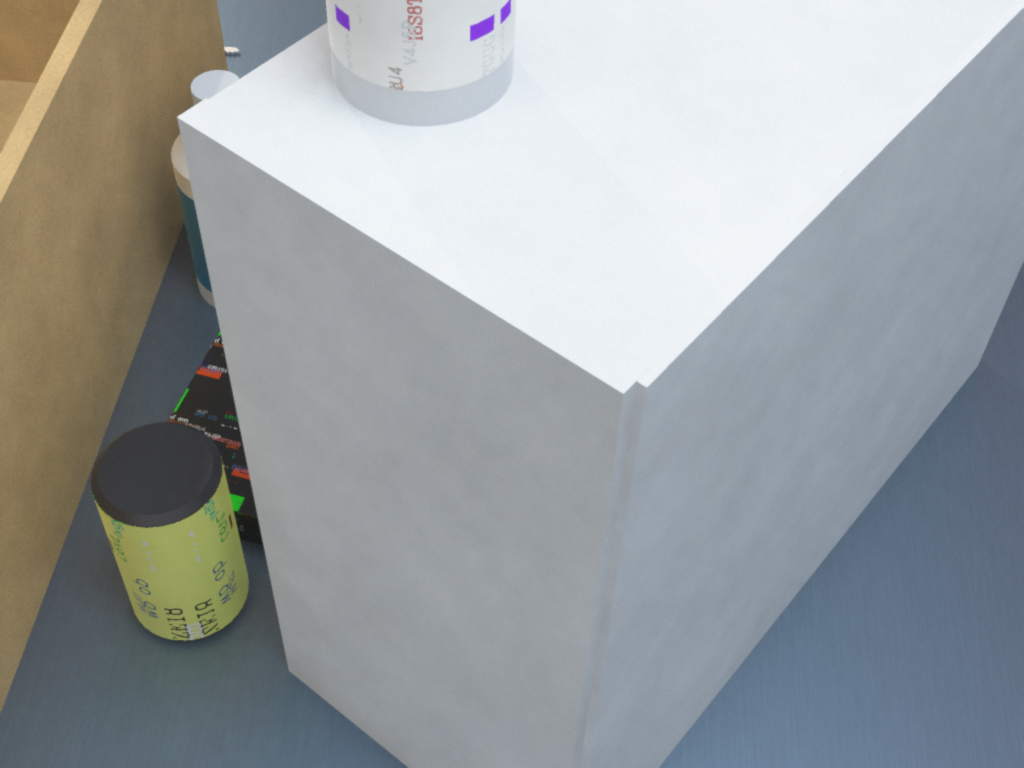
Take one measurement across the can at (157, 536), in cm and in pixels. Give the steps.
True size ≈ 6.3 cm
Opposite edges: (113, 551), (233, 511)
Apparent size = √((233 - 113)² + (551 - 511)²) = 126 px
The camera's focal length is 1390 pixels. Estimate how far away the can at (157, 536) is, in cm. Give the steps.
Depth = focal length · true size / apparent size = 1390 · 6.3 / 126 = 69.5 cm
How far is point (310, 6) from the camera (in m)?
1.164
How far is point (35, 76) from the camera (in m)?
1.080
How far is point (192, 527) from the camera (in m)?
0.700
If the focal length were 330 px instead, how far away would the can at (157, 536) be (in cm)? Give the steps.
Depth = focal length · true size / apparent size = 330 · 6.3 / 126 = 16.5 cm
